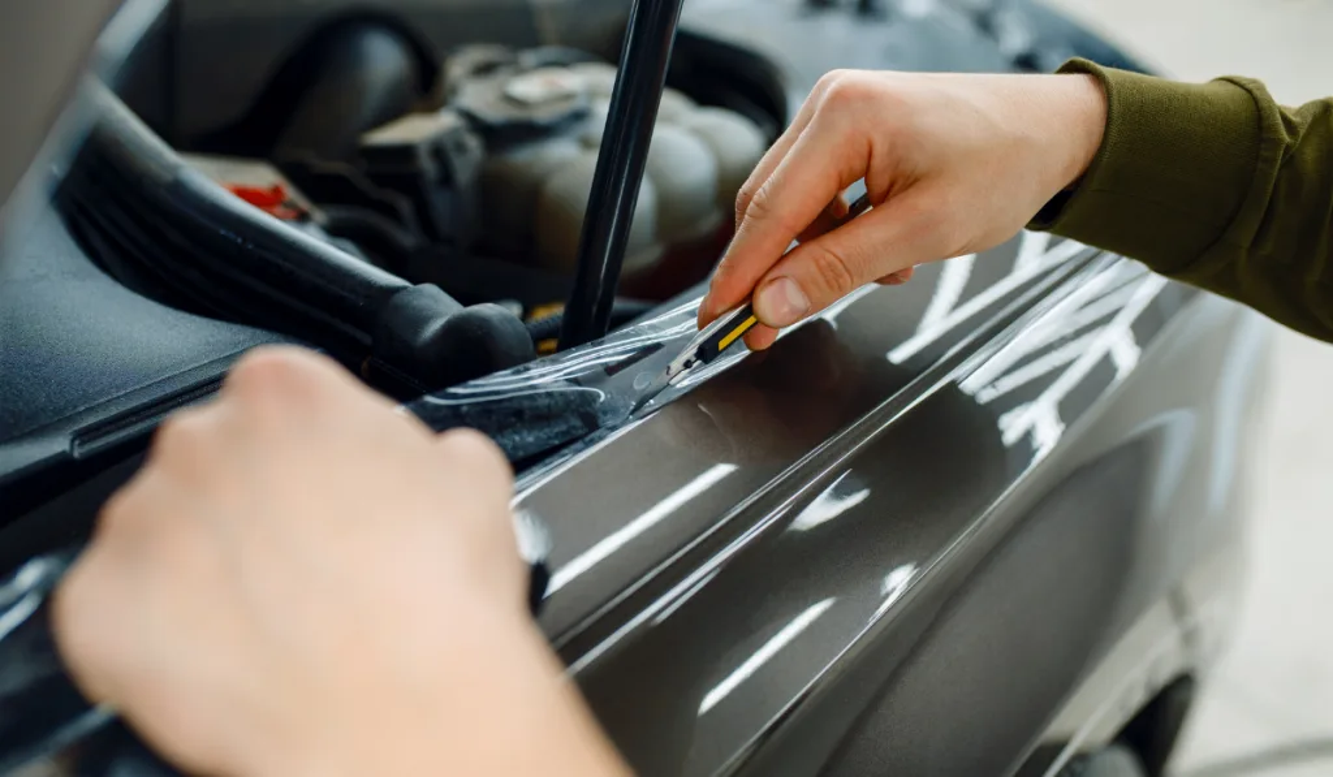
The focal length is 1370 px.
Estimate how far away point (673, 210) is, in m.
0.78
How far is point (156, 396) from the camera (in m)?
0.45
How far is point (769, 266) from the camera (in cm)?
50.3
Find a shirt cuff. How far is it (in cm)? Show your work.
Position in the image: (1163, 168)
Edges: (1088, 242), (1242, 80)
Size in the image = √((1242 - 1088)² + (242 - 80)²) = 224 px
Actual size ≈ 9.5 cm
Distance = focal length · actual size / size in the image = 1370 · 9.5 / 224 = 58.1 cm
